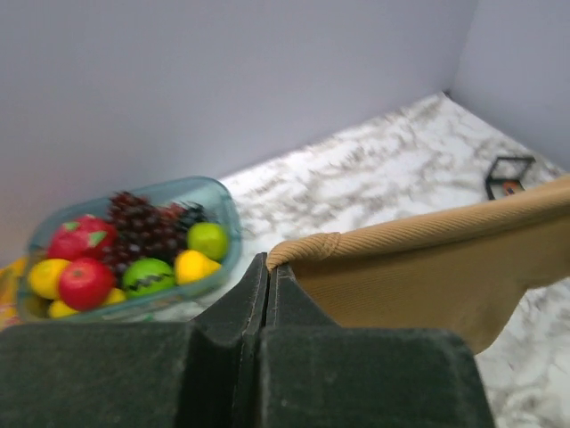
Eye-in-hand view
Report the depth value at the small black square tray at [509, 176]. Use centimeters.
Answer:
74 centimeters.
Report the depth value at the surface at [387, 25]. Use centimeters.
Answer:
73 centimeters.
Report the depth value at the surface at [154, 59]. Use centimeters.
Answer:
56 centimeters.
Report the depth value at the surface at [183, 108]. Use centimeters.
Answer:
65 centimeters.
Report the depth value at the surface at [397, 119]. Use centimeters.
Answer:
89 centimeters.
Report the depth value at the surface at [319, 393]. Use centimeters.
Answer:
3 centimeters.
